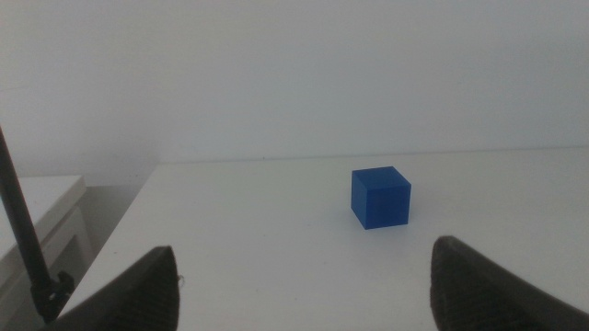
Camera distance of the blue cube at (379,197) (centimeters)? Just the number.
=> 44.9
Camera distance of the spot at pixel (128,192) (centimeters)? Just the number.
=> 67.2
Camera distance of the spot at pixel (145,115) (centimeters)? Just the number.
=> 61.8
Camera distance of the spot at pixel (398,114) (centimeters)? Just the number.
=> 62.4
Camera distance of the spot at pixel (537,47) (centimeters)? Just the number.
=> 58.6
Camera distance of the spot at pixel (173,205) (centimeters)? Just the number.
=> 53.6
